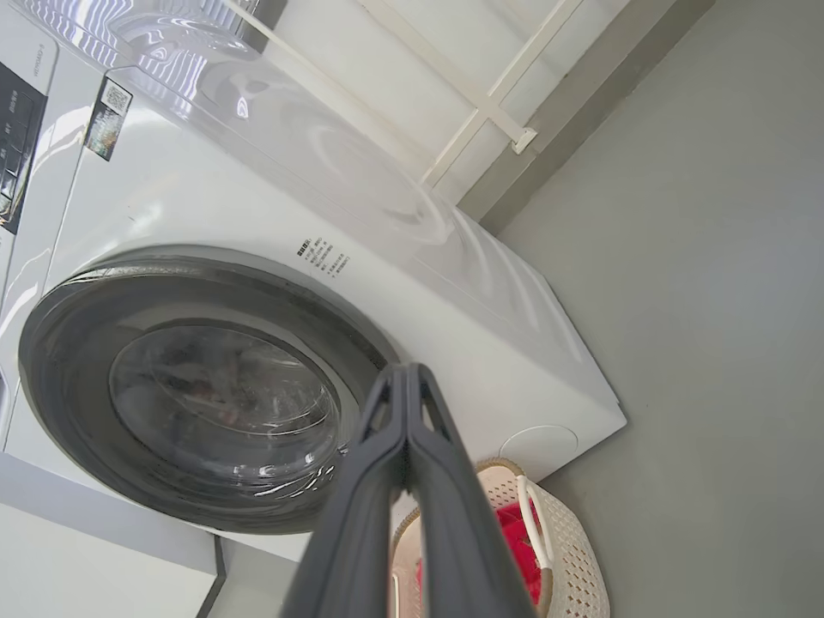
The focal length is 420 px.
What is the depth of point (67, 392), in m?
0.473
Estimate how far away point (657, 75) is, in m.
1.041
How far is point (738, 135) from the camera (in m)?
0.716
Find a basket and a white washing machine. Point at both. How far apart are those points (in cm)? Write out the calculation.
Basket: pixel (573, 589), depth ~ 45.1 cm
White washing machine: pixel (199, 258), depth ~ 41.0 cm
Gap in the image plane ~ 52.2 cm
Depth gap = 45.1 - 41.0 = 4.1 cm
Total distance = sqrt(gap in the image plane**2 + depth gap**2) = sqrt(52.2**2 + 4.1**2) = 52.4 cm
